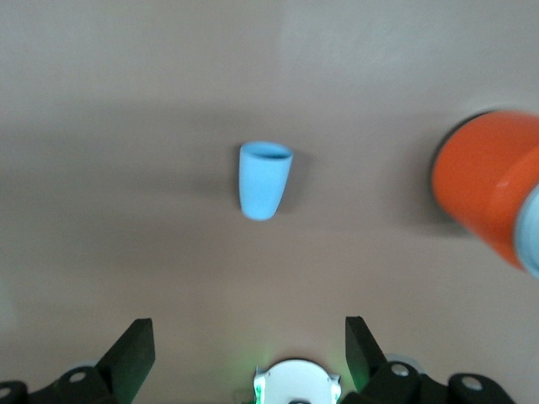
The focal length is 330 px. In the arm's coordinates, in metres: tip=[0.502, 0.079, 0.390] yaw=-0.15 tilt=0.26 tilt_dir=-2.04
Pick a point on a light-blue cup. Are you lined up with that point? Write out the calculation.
Light-blue cup: pixel (264, 160)
Where the gripper would land: (280, 165)
Error right in the picture ≈ -0.022 m
Error up in the picture ≈ 0.009 m
Picture right, in the arm's axes = (cos(yaw), sin(yaw)) = (cos(-0.15), sin(-0.15)) = (0.989, -0.149)
Picture up, in the arm's axes = (-sin(yaw), cos(yaw)) = (0.149, 0.989)
Move = error right × picture right + error up × picture up = -0.022 × (0.989, -0.149) + 0.009 × (0.149, 0.989) = (-0.020, 0.012) m
New position = tip + move = (0.502, 0.079) + (-0.020, 0.012) = (0.482, 0.091) m
Length of the move = √((-0.020)² + 0.012²) = 0.023 m
Lined up (within 0.02 m)? 0.023 ≥ 0.02, so no
